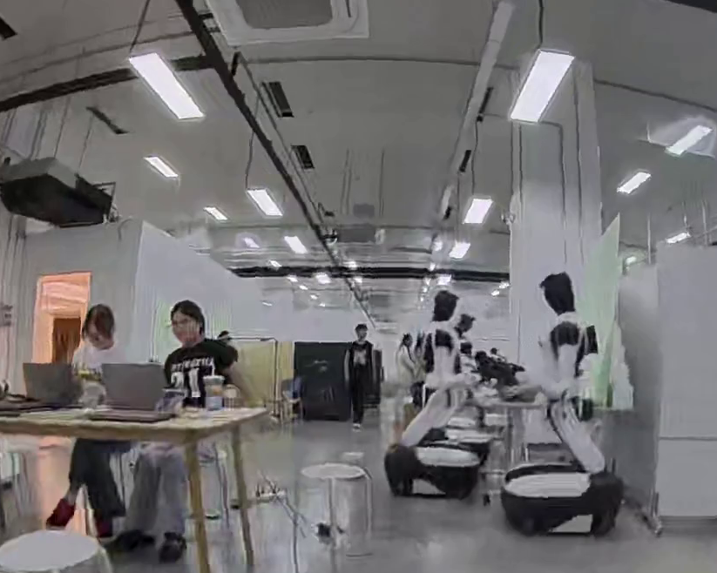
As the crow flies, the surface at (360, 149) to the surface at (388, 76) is 2.16 meters.
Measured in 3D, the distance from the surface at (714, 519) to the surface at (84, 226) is 8.34 meters.
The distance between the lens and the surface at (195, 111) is 4.69 meters.
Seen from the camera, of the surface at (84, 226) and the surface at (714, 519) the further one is the surface at (84, 226).
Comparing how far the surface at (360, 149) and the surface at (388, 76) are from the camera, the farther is the surface at (360, 149).
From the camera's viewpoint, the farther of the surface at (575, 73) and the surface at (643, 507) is the surface at (575, 73).
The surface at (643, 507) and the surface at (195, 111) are 5.08 meters apart.
